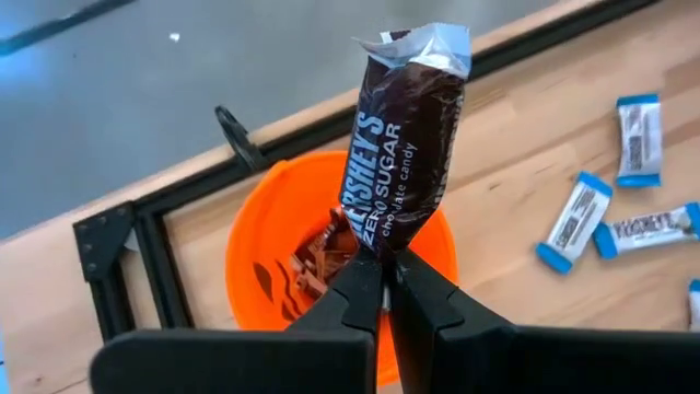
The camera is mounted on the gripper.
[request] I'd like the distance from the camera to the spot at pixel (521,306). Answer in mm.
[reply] Maybe 315 mm.
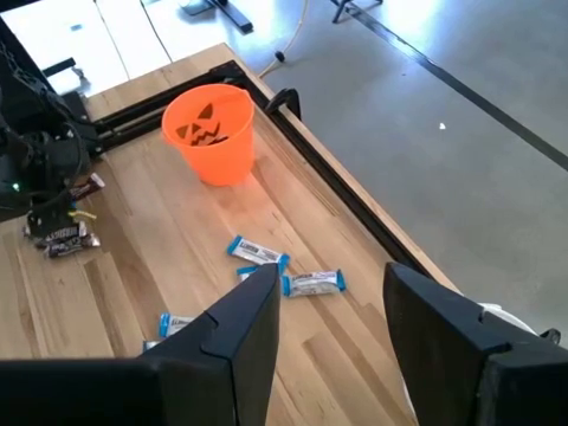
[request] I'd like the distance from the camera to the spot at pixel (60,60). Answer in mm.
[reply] Maybe 2465 mm.
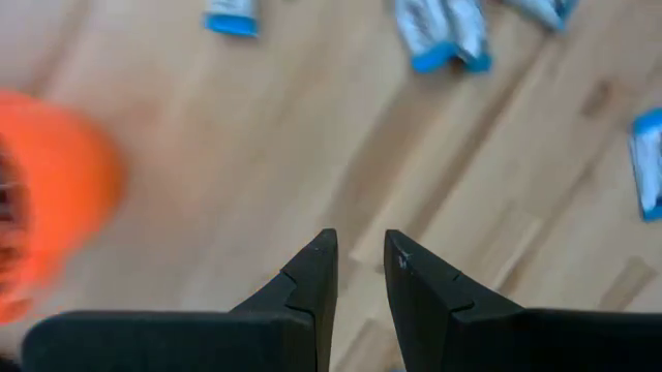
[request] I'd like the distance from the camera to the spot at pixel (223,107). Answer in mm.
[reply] Maybe 259 mm.
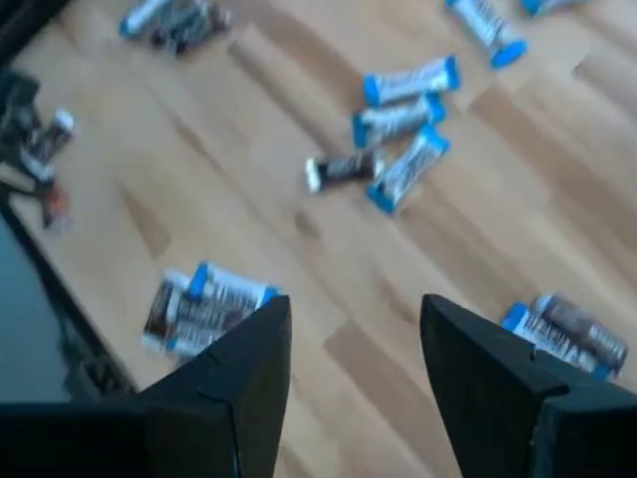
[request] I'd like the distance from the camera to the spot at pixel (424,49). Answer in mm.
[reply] Maybe 444 mm.
